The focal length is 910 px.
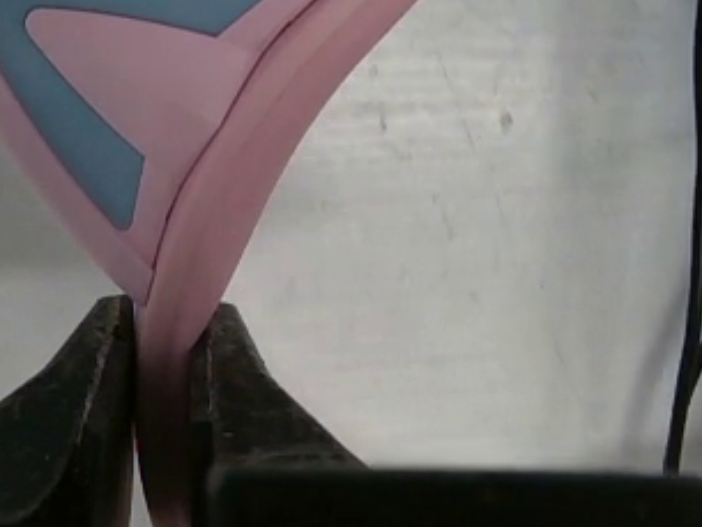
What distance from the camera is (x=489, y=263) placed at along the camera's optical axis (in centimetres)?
19.5

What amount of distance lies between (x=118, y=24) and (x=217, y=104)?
1.5cm

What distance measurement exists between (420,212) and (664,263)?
0.181ft

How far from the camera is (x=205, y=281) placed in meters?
0.120

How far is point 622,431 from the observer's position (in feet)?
0.734

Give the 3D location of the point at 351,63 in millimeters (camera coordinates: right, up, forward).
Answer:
(0, 24, 110)

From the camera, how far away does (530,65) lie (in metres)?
0.176

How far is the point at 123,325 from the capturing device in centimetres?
12.7

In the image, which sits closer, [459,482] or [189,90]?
[459,482]

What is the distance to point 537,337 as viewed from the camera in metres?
0.207

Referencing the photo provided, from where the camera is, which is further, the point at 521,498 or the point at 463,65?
the point at 463,65

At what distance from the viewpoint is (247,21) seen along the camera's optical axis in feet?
0.343

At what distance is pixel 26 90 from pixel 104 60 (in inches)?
0.41

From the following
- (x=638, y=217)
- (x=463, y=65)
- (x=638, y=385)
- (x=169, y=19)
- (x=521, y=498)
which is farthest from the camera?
(x=638, y=385)

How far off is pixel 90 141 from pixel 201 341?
0.104 feet

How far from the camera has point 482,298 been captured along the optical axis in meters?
0.199

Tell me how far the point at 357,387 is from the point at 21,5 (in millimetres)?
126

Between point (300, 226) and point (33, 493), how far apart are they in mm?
117

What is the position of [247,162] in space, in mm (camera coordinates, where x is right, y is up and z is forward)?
(-13, 13, 112)

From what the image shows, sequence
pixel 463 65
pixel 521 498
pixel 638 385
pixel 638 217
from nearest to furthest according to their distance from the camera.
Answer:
pixel 521 498 → pixel 463 65 → pixel 638 217 → pixel 638 385

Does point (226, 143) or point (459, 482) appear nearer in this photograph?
point (459, 482)

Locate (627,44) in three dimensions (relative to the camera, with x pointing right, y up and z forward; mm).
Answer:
(51, 41, 178)

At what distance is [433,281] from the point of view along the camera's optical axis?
19.5cm
